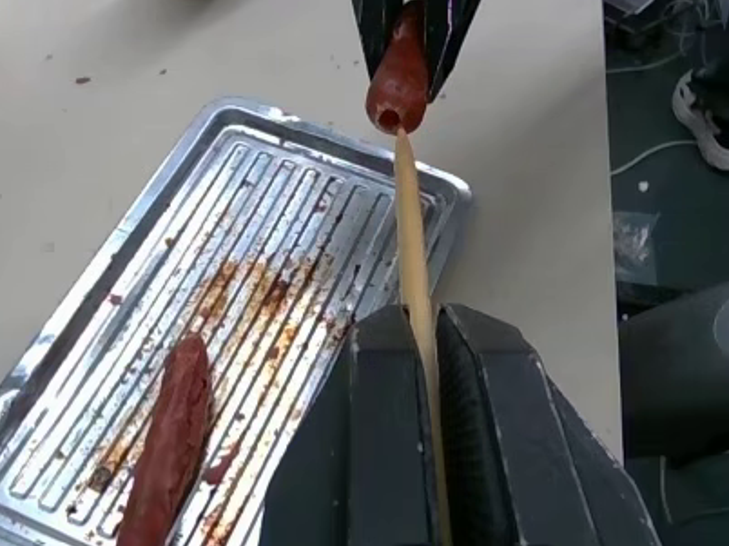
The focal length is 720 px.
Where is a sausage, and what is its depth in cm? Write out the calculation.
Position in the image: (178, 430)
Endpoints: (140, 456), (197, 472)
Apparent span = √((197 - 140)² + (472 - 456)²) = 59 px
Real span ≈ 2.2 cm
Depth = focal length × real span / apparent span = 720 × 2.2 / 59 = 26.8 cm
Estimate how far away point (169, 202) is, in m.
0.350
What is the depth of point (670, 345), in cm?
48.7
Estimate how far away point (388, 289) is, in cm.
31.4
